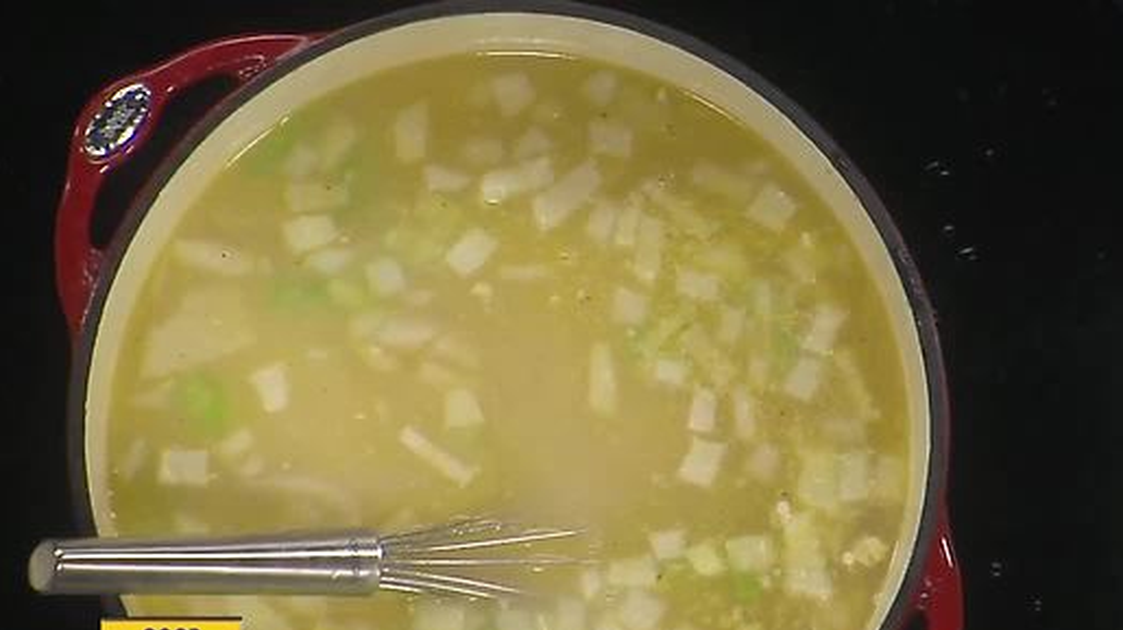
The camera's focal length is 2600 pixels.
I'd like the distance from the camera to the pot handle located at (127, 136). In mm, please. Approximately 877 millimetres
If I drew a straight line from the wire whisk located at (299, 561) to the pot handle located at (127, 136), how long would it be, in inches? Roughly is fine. Approximately 7 inches
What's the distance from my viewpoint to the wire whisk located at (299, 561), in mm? Approximately 793 millimetres
